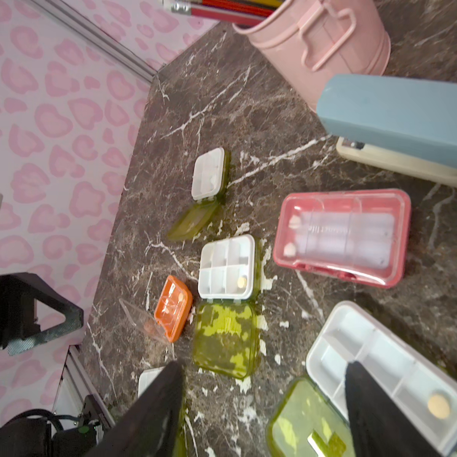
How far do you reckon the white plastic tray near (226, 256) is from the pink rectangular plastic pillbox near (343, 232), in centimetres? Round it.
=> 14cm
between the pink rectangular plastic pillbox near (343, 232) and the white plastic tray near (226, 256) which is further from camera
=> the white plastic tray
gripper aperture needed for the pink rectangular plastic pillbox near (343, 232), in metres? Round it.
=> 0.07m
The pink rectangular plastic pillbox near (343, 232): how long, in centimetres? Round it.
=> 11cm
